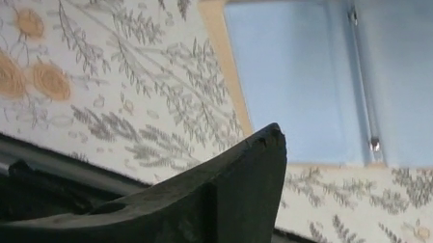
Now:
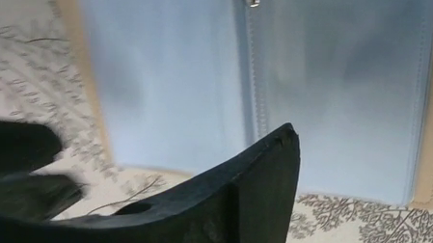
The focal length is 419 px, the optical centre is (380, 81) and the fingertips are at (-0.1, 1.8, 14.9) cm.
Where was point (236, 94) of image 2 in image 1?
[350, 92]
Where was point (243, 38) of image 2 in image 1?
[352, 49]
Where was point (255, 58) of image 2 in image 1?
[361, 64]
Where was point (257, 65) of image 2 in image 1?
[363, 69]
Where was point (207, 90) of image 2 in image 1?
[324, 92]
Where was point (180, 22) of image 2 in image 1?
[302, 42]
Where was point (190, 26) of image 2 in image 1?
[309, 44]
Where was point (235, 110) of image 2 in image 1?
[350, 105]
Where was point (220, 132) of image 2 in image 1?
[339, 124]
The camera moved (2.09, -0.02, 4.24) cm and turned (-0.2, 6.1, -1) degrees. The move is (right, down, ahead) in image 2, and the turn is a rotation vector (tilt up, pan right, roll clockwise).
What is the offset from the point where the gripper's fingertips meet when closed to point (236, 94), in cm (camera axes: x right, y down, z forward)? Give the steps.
Same point in image 1: (350, 92)
Lens distortion: small
With the camera's turn undone = (350, 92) rotated by (0.2, -6.1, 1) degrees = (304, 90)
Parallax in x = 304 - 236 = 68 px
Pixels from centre = 304 - 380 = -76 px
Depth = (focal length · move right - pixels from centre · move ahead) / parallax = (419 · 2.09 - (-76) · 4.24) / 68 = (875.71 - (-322.24)) / 68 = 1197.95 / 68 = 17.6 cm
Right of the camera = (x - centre x) · depth / focal length = (236 - 380) · 17.6 / 419 = -6.0 cm
Down from the camera = (y - centre y) · depth / focal length = (94 - 81) · 17.6 / 419 = 0.5 cm
Offset = (right, down, depth) - fingertips = (-6.0, 0.5, 17.6) - (-0.1, 1.8, 14.9) = (-5.9, -1.3, 2.7) cm
Would closing now pinch that exact spot? no
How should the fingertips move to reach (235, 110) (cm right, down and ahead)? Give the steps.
Same point in image 1: (350, 105)
Lens distortion: small
With the camera's turn undone = (350, 105) rotated by (0.2, -6.1, 1) degrees = (304, 103)
Parallax in x = 304 - 235 = 69 px
Pixels from centre = 304 - 380 = -76 px
Depth = (focal length · move right - pixels from centre · move ahead) / parallax = (419 · 2.09 - (-76) · 4.24) / 69 = (875.71 - (-322.24)) / 69 = 1197.95 / 69 = 17.4 cm
Right of the camera = (x - centre x) · depth / focal length = (235 - 380) · 17.4 / 419 = -6.0 cm
Down from the camera = (y - centre y) · depth / focal length = (110 - 81) · 17.4 / 419 = 1.2 cm
Offset = (right, down, depth) - fingertips = (-6.0, 1.2, 17.4) - (-0.1, 1.8, 14.9) = (-5.9, -0.6, 2.5) cm
Would closing now pinch that exact spot? no
